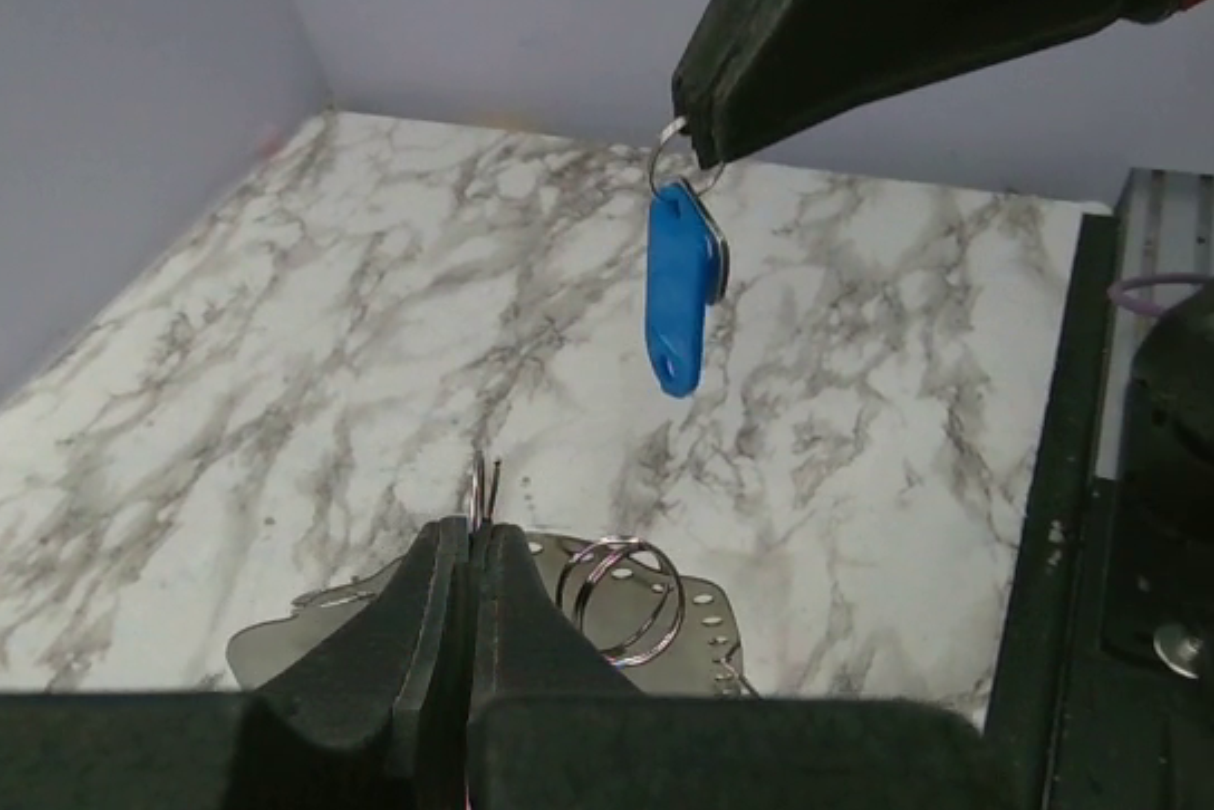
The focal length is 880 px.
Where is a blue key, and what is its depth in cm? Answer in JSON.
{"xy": [683, 235], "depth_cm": 16.5}
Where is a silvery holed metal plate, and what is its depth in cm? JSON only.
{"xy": [630, 608], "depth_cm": 16.3}
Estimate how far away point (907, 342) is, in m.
0.574
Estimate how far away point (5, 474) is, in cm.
63.6
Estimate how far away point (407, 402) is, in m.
0.615
